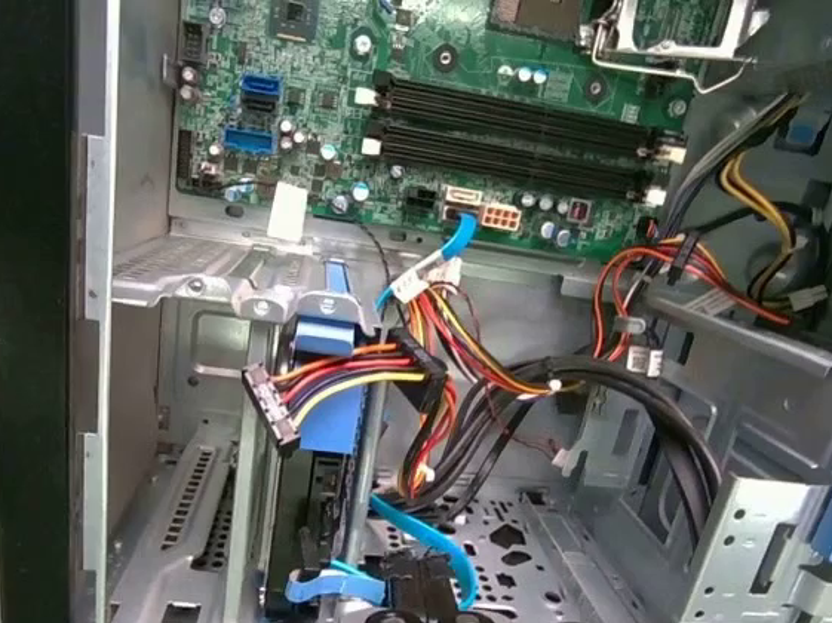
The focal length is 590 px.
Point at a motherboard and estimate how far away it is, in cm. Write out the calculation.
Location: (413, 114)
Opposite edges: (179, 73), (680, 140)
Size in pixels = √((680 − 179)² + (140 − 73)²) = 505 px
True size ≈ 24.3 cm
Depth = focal length × true size / size in pixels = 590 × 24.3 / 505 = 28.4 cm
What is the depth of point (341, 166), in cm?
28.8
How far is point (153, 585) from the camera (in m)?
0.218
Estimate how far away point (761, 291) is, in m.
0.307
